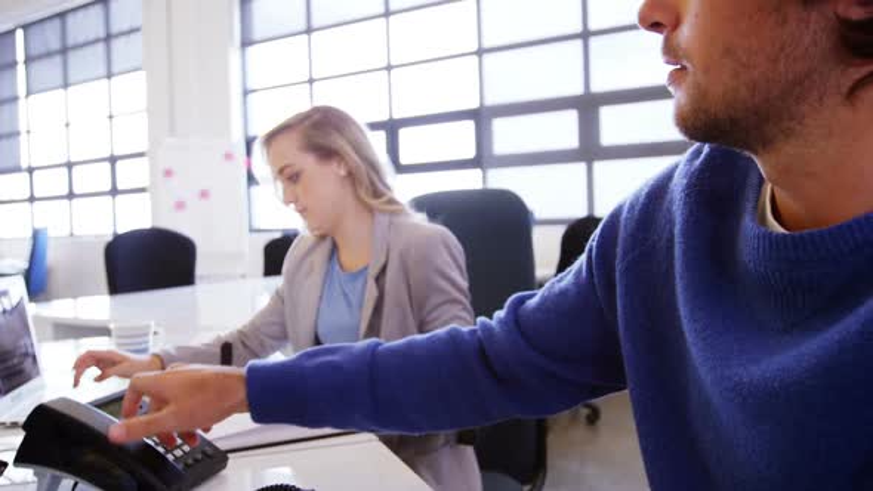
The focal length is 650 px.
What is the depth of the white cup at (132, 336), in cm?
168.6
